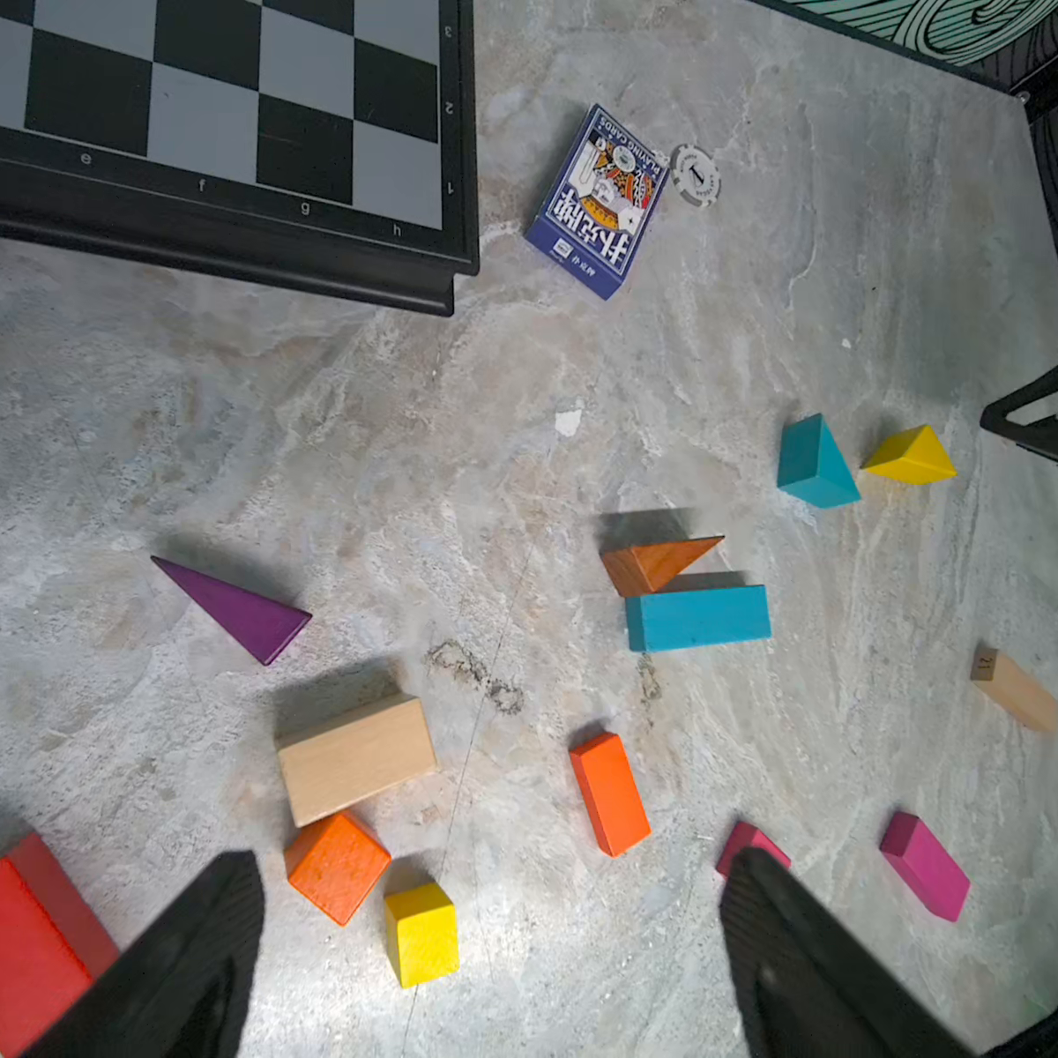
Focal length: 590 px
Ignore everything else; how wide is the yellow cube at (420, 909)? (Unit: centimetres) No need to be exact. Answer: 3 cm
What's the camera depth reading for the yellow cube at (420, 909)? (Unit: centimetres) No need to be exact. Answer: 24 cm
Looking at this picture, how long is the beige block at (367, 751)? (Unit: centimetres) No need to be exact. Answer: 6 cm
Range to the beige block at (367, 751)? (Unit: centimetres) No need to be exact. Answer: 24 cm
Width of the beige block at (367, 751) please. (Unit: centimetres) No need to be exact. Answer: 3 cm
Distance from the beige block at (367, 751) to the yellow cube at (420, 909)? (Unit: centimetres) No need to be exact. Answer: 7 cm
